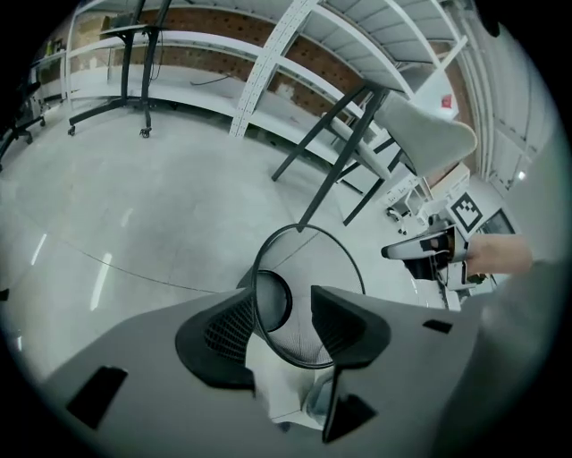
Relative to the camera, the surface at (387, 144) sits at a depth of 23.4 inches.
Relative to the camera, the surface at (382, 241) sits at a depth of 42.7 inches.
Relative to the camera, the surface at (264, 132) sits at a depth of 43.4 inches.
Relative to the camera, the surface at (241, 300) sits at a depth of 3.1 inches.
